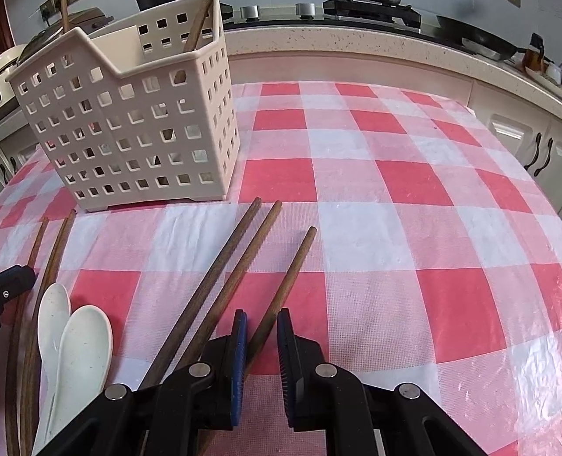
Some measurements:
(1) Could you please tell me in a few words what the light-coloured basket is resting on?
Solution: The checked tablecloth
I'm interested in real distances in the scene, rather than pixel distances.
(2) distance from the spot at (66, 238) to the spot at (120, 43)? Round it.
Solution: 17 cm.
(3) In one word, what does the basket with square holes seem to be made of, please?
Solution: Plastic
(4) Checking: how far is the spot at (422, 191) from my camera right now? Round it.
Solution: 20 cm.
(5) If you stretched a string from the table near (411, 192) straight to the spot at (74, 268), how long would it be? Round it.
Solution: 26 cm.
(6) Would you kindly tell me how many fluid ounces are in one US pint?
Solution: 16 fluid ounces
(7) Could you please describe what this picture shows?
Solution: A robot gripper is poised over a table with a red and white checked cloth, where brown sticks, white spoons and a pale perforated basket sit, with a kitchen counter and stove behind.
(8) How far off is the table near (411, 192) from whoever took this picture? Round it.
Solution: 19 cm.
